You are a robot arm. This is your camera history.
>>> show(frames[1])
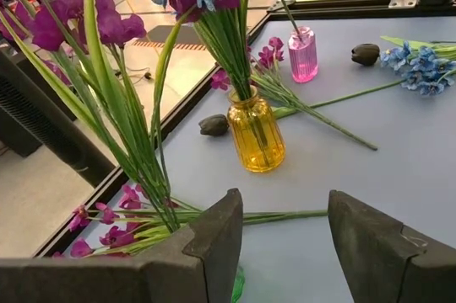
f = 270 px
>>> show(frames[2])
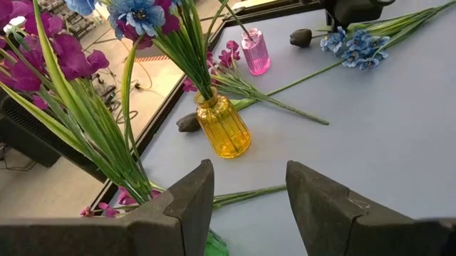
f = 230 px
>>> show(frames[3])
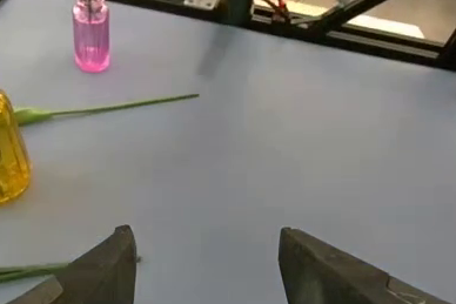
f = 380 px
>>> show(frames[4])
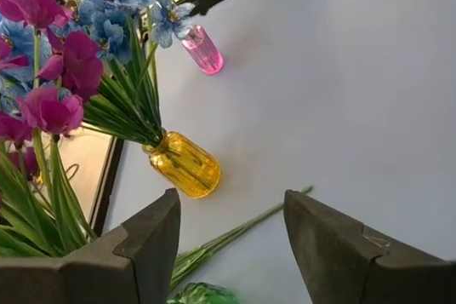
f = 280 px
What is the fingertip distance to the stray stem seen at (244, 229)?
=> approximately 227 millimeters
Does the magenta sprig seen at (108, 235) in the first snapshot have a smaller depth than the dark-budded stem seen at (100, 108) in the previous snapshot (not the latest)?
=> yes
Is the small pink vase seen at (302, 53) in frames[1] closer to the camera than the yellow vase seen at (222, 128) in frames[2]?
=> no
